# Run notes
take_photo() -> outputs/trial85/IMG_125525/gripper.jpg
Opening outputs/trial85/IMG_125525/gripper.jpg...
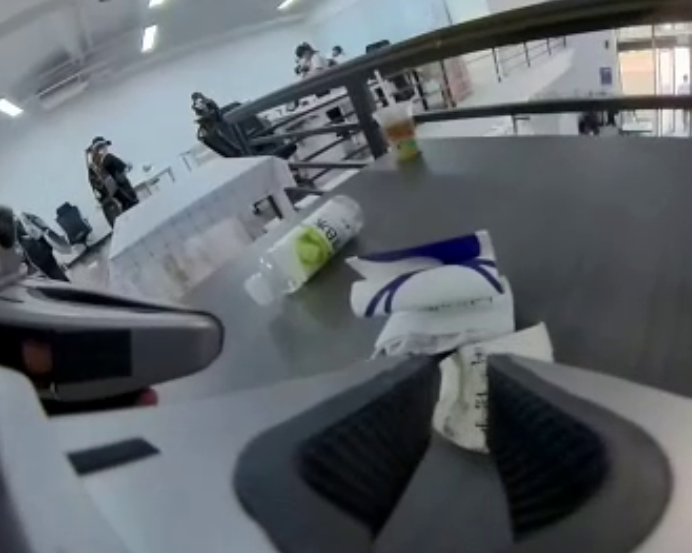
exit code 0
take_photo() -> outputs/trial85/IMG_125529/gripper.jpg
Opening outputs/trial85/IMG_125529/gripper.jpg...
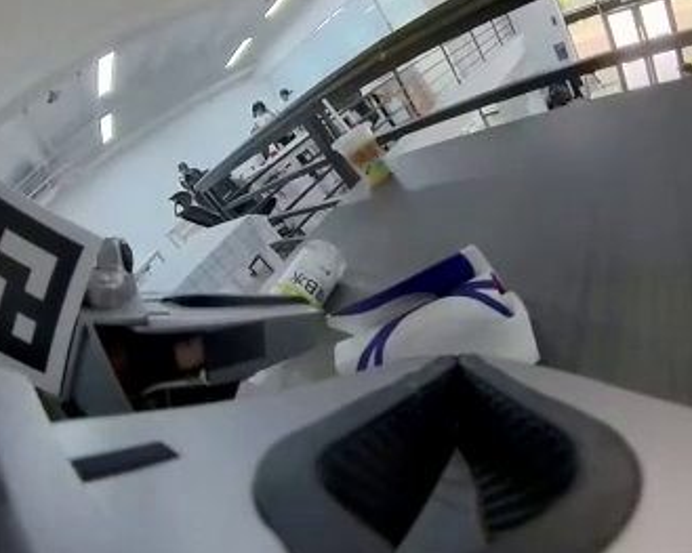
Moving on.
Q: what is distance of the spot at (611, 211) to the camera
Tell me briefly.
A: About 22.3 centimeters from the camera.
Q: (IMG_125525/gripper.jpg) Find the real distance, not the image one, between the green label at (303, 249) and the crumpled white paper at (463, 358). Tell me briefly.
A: Just about 27.7 centimeters.
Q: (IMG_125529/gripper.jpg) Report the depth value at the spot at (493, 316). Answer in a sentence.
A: That's 18.0 centimeters.
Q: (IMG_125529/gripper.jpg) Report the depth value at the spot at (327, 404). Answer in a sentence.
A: That's 8.1 centimeters.
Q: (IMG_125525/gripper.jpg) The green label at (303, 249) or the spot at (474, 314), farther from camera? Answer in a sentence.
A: The green label at (303, 249) is further.
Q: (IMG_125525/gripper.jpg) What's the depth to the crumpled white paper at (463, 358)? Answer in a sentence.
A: I'd say 23.1 centimeters.
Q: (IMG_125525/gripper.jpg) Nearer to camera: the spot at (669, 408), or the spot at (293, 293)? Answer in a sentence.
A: The closer one is the spot at (669, 408).
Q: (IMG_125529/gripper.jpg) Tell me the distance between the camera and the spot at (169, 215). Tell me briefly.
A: Depth: 560.4 centimeters.
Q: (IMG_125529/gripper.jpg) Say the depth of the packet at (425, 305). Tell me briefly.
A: Maybe 20.9 centimeters.
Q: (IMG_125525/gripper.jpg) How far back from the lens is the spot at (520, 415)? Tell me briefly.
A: 8.9 centimeters or so.
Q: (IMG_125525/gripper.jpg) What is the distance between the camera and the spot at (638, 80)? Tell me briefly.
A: About 358.4 centimeters.
